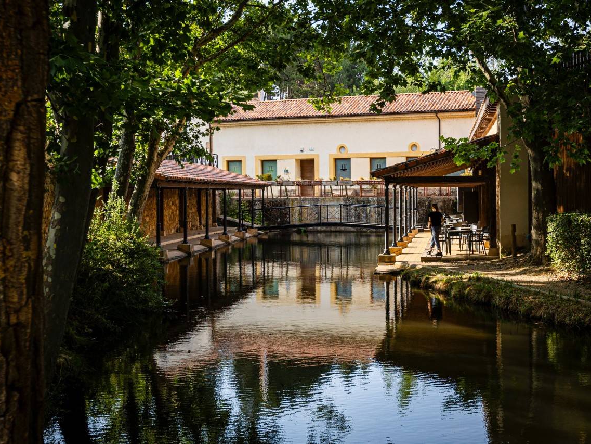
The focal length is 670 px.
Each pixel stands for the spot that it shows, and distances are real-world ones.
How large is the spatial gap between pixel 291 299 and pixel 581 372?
6.70 meters

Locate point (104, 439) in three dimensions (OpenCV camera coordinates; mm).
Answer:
(-1620, 1836, 5747)

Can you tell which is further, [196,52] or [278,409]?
[196,52]

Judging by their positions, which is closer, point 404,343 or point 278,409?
point 278,409

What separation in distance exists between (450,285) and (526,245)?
4.99 meters

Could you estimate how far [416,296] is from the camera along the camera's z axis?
524 inches

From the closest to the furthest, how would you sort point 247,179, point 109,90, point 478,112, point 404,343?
1. point 109,90
2. point 404,343
3. point 478,112
4. point 247,179

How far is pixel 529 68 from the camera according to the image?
1160 cm

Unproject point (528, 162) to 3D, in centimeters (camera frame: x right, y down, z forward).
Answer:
(607, -154, 1745)

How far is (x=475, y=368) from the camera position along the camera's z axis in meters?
7.86

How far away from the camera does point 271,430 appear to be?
588 centimetres

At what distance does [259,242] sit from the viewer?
28.7 m

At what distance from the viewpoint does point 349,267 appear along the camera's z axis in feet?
62.6

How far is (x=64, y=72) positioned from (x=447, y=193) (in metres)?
33.7

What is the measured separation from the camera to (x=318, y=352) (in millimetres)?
8808

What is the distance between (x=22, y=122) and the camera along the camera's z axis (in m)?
2.49

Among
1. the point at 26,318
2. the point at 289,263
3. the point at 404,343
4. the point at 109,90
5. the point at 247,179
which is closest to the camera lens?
the point at 26,318

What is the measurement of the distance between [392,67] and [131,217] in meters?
5.84

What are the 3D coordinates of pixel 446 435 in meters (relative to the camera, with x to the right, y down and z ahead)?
(1.28, 1.81, 5.70)

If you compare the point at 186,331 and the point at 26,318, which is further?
the point at 186,331

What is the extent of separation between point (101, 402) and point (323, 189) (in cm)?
3273

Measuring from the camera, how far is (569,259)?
12.5 meters

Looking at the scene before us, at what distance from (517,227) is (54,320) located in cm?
1408
